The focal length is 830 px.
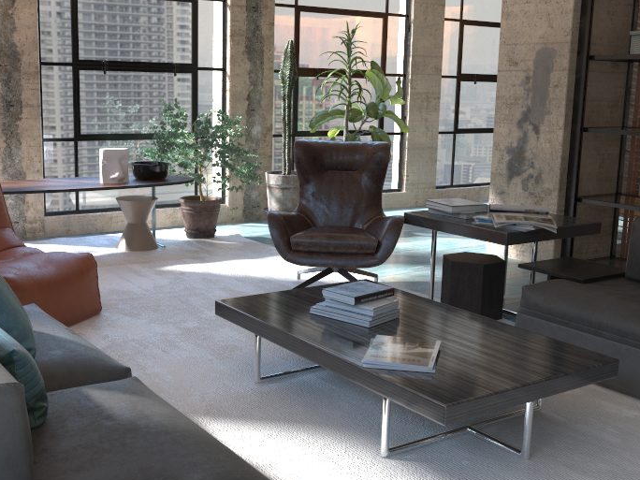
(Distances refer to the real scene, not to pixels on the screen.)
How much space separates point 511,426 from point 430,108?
6.37 m

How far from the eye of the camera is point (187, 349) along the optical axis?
4.07 m

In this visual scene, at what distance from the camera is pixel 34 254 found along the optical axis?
14.8ft

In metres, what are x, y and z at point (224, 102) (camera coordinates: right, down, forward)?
(-0.90, -1.29, 7.76)

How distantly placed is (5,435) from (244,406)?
5.64ft

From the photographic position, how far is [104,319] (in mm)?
4541

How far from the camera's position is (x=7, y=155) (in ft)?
21.6

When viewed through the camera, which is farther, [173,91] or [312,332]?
[173,91]

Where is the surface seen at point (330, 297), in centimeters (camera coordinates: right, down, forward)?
(5, 25, 357)

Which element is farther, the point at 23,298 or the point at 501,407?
the point at 23,298

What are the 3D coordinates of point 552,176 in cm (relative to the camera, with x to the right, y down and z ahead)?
(172, -47, 620)

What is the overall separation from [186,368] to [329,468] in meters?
1.15

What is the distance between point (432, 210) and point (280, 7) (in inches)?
150

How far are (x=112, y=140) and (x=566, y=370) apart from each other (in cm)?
516

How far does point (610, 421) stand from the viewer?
338 centimetres

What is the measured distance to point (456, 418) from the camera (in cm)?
267

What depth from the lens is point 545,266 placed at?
4.43 metres

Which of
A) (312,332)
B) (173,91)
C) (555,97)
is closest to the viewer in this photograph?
(312,332)

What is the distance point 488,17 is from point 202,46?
374cm

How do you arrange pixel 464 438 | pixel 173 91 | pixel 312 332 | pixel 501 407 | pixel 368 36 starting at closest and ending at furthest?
pixel 501 407, pixel 464 438, pixel 312 332, pixel 173 91, pixel 368 36

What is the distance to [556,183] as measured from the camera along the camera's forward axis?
6181mm

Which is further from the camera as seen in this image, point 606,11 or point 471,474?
point 606,11

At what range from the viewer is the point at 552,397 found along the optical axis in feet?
11.9
